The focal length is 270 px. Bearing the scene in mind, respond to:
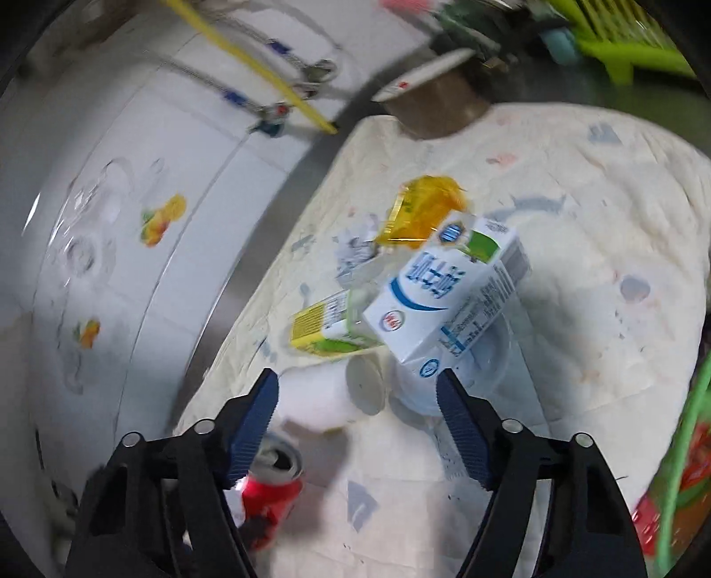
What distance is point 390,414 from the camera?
215 mm

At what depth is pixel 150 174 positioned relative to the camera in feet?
1.03

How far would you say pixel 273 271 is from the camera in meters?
0.44

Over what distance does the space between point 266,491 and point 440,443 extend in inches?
4.87

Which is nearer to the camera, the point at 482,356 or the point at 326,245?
the point at 482,356

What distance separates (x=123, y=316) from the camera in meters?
0.34

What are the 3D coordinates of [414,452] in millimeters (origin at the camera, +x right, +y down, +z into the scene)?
(45, 114, 182)

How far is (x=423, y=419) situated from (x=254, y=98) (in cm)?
52.6

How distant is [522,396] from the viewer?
0.471ft

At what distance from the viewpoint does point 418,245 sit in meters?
0.24

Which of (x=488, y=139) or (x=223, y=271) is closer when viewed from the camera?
(x=488, y=139)

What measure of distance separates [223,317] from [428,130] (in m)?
0.45

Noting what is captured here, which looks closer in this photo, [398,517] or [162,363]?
[398,517]

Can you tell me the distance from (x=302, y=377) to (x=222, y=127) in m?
0.42

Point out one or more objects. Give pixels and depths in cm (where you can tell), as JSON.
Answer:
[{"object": "yellow wrapper", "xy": [422, 208], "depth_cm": 23.5}, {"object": "blue-white milk carton", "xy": [449, 298], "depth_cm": 15.0}, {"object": "yellow-green labelled bottle", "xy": [324, 329], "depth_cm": 24.5}, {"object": "clear plastic lid", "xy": [489, 364]}, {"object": "white paper cup", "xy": [329, 395], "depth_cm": 20.3}]

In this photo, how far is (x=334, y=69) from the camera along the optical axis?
35.3 cm

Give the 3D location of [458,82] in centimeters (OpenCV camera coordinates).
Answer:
(13.8, -29.0, 25.5)

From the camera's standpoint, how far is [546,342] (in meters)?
0.15
